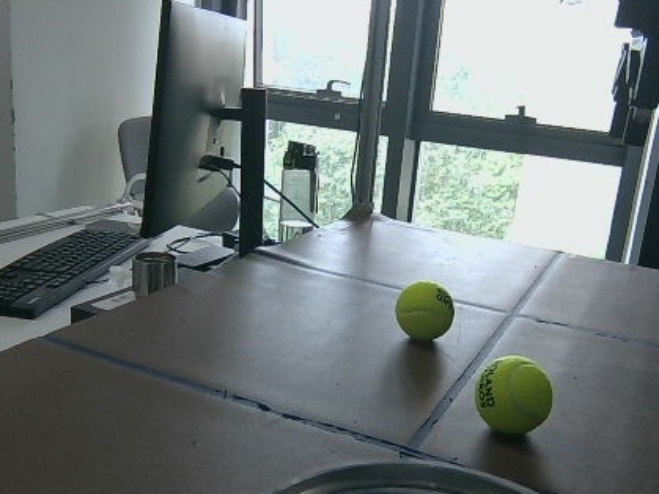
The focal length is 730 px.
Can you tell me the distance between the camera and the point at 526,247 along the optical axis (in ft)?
4.285

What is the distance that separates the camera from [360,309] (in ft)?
3.002

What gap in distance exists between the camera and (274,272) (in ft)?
3.389

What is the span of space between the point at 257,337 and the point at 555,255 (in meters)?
0.680

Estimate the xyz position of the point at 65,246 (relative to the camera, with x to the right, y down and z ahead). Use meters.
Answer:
(-0.478, -0.001, 1.353)

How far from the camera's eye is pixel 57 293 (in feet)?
3.687

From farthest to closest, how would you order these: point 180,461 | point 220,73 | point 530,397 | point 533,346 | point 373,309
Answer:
point 220,73
point 373,309
point 533,346
point 530,397
point 180,461

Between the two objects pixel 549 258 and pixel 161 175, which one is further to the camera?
pixel 549 258

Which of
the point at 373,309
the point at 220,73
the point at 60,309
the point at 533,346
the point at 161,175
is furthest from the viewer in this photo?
the point at 220,73

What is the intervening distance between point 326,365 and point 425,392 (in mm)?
106

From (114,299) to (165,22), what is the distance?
362mm

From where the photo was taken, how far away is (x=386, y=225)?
1377mm

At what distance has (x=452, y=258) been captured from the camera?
1.190 metres

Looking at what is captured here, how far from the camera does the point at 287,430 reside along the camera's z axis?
23.96 inches

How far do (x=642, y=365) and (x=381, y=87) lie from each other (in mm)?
719

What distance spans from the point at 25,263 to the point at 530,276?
2.697 feet

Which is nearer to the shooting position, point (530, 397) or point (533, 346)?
point (530, 397)

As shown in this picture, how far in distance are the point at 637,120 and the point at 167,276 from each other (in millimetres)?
601

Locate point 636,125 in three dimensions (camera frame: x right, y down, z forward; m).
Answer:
(0.307, -0.122, 0.724)

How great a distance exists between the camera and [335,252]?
1162mm

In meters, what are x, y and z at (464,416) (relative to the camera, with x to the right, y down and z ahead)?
(0.123, 0.154, 0.657)

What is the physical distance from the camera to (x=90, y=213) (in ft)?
5.479
